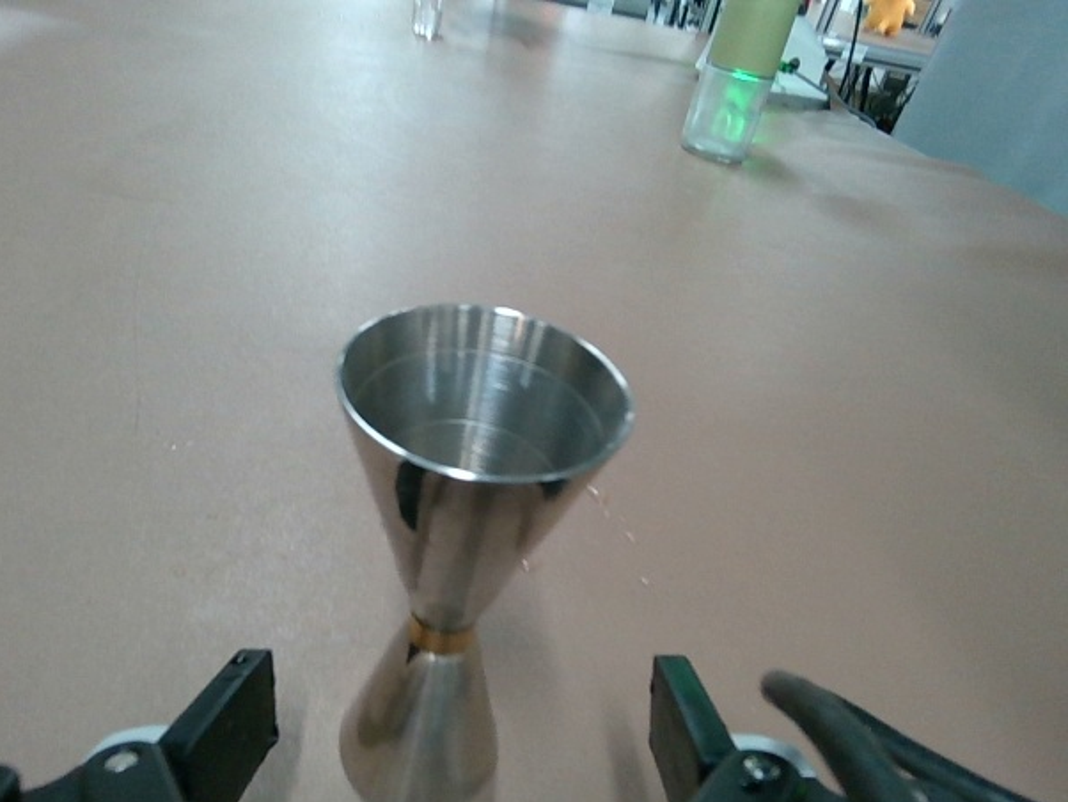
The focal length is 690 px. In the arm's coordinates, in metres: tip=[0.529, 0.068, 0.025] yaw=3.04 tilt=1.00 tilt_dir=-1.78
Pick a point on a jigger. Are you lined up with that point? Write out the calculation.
Jigger: at (486, 416)
Where the gripper would land if lowered vertically: (462, 693)
Gap right in the image ~ -0.004 m
Gap up in the image ~ 0.018 m
Image right, in the arm's axes = (cos(yaw), sin(yaw)) = (cos(3.04), sin(3.04)) = (-0.995, 0.101)
Image up, in the arm's axes = (-sin(yaw), cos(yaw)) = (-0.101, -0.995)
Move = gap right * image right + gap up * image up = -0.004 * (-0.995, 0.101) + 0.018 * (-0.101, -0.995) = (0.002, -0.018) m
New position = tip + move = (0.529, 0.068) + (0.002, -0.018) = (0.531, 0.050) m
Length of the move = sqrt(0.002**2 + (-0.018)**2) = 0.018 m
Lined up (within 0.02 m)? 0.018 < 0.02, so yes
